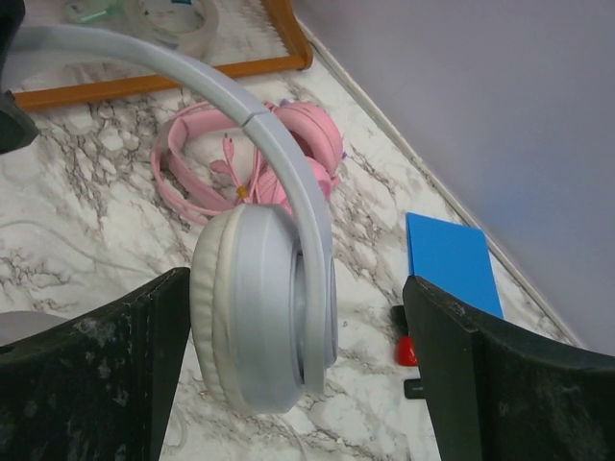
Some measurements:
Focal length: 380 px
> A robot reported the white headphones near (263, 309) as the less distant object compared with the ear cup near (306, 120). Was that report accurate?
Yes
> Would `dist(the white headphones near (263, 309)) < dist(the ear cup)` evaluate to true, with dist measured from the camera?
Yes
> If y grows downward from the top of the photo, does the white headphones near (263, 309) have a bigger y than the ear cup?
Yes
